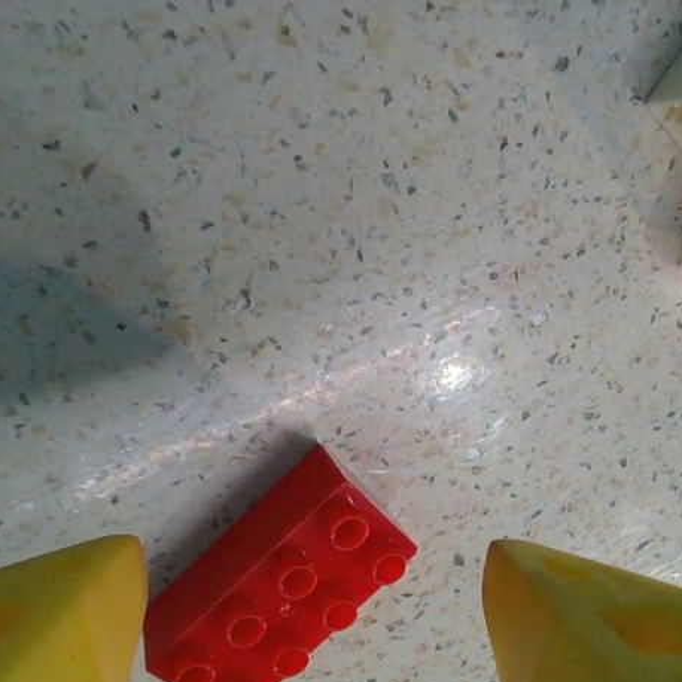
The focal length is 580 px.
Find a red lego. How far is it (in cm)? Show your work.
Location: (237, 626)
Edges: (218, 541), (318, 645)
Size in pixels = sqrt((318 - 218)^2 + (645 - 541)^2) = 144 px
Physical size: about 3.5 cm
Distance = focal length * physical size / size in pixels = 580 * 3.5 / 144 = 14.1 cm
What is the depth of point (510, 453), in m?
0.168
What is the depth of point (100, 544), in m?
0.085
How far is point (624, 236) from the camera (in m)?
0.157
